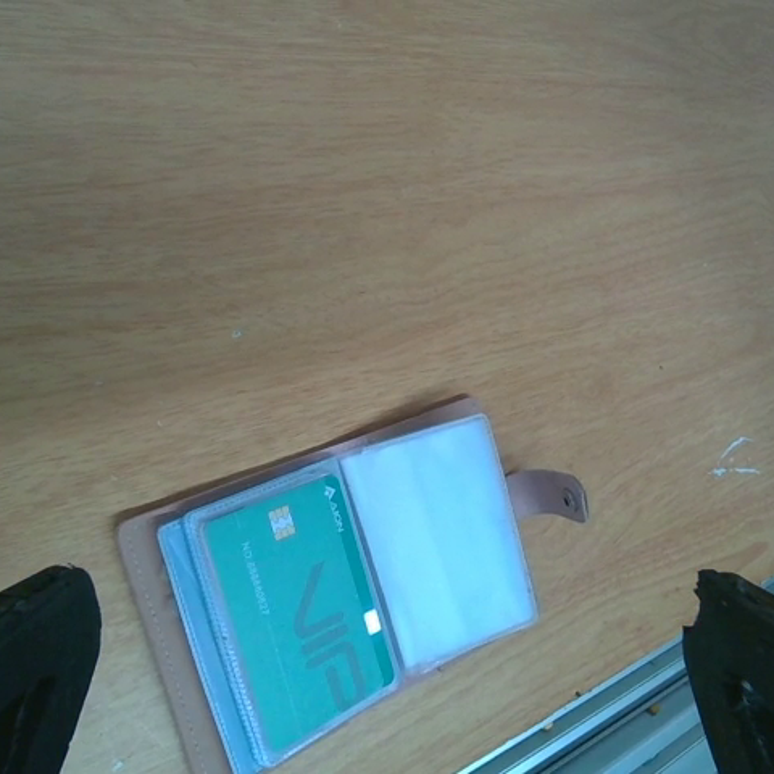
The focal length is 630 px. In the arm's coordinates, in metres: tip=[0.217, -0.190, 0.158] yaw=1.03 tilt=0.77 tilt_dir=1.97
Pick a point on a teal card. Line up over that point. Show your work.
Teal card: at (307, 628)
Going straight down, the gripper lands at: (192, 530)
Error right in the image ≈ 0.044 m
Error up in the image ≈ -0.037 m
Image right, in the arm's axes = (cos(yaw), sin(yaw)) = (cos(1.03), sin(1.03)) = (0.515, 0.857)
Image up, in the arm's axes = (-sin(yaw), cos(yaw)) = (-0.857, 0.515)
Move = error right · image right + error up · image up = 0.044 · (0.515, 0.857) + (-0.037) · (-0.857, 0.515) = (0.054, 0.019) m
New position = tip + move = (0.217, -0.190) + (0.054, 0.019) = (0.271, -0.171) m
Length of the move = √(0.054² + 0.019²) = 0.057 m
Lined up to begin with (within 0.02 m)? 0.057 ≥ 0.02, so no
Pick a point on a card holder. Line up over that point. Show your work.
Card holder: at (421, 579)
Going straight down, the gripper lands at: (192, 530)
Error right in the image ≈ 0.093 m
Error up in the image ≈ -0.022 m
Image right, in the arm's axes = (cos(yaw), sin(yaw)) = (cos(1.03), sin(1.03)) = (0.515, 0.857)
Image up, in the arm's axes = (-sin(yaw), cos(yaw)) = (-0.857, 0.515)
Move = error right · image right + error up · image up = 0.093 · (0.515, 0.857) + (-0.022) · (-0.857, 0.515) = (0.067, 0.068) m
New position = tip + move = (0.217, -0.190) + (0.067, 0.068) = (0.284, -0.122) m
Length of the move = √(0.067² + 0.068²) = 0.095 m
Lined up to begin with (within 0.02 m)? 0.095 ≥ 0.02, so no
